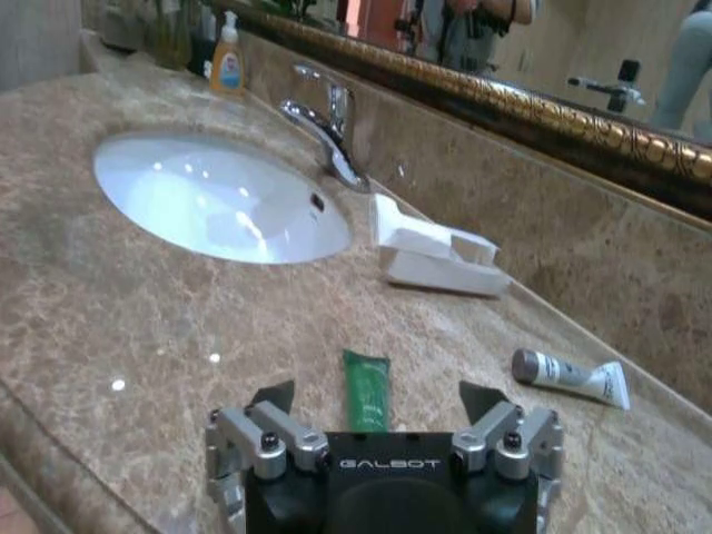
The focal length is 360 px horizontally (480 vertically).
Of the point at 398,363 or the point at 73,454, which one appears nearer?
the point at 73,454

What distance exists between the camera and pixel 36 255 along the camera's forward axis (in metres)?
0.281

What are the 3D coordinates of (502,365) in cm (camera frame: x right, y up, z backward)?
(13.6, -6.4, -33.7)

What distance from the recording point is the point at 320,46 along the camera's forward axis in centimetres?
81.6

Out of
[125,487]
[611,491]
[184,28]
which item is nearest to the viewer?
[125,487]

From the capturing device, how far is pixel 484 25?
4.498ft

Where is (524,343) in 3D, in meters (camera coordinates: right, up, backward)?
(0.176, -0.054, -0.377)

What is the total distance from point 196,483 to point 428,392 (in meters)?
0.171

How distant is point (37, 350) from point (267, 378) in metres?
0.136

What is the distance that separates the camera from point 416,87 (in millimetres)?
608

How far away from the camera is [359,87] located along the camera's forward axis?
718mm

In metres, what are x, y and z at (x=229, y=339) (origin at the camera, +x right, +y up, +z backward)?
(-0.094, -0.036, -0.267)

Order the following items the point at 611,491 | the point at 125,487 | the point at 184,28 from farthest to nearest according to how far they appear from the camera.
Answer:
1. the point at 184,28
2. the point at 611,491
3. the point at 125,487

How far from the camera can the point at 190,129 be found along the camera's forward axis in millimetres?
660

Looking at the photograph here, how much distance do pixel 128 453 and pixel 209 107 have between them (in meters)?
0.734

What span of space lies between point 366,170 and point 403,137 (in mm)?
98

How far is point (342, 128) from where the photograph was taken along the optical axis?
62.1 cm

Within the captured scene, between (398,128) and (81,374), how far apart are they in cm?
54.4

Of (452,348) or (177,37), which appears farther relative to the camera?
(177,37)

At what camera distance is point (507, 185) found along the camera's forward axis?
49.2 cm

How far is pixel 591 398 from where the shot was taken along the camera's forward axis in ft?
1.062

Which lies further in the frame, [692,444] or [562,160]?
[562,160]

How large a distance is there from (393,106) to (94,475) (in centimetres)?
59.4
